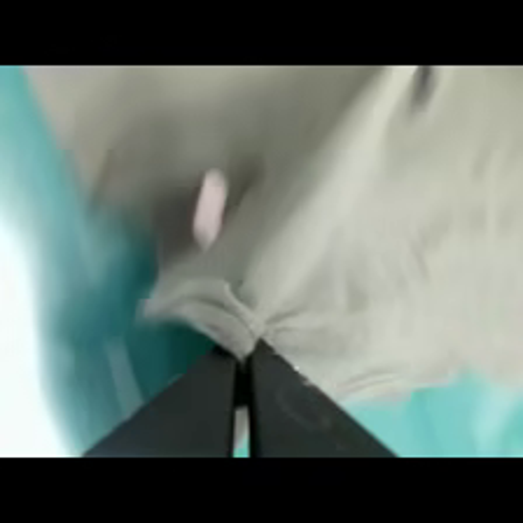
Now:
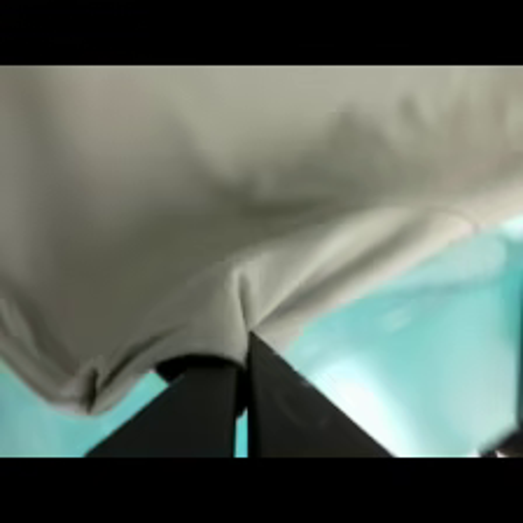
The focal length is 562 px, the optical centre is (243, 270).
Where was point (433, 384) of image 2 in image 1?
out of view
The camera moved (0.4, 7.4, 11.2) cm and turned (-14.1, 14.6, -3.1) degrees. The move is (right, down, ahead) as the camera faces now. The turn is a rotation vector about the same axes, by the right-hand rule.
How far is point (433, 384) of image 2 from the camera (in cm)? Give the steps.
Match in image 1: out of view, so can't triangulate
Depth by eye ≈ 48.8 cm
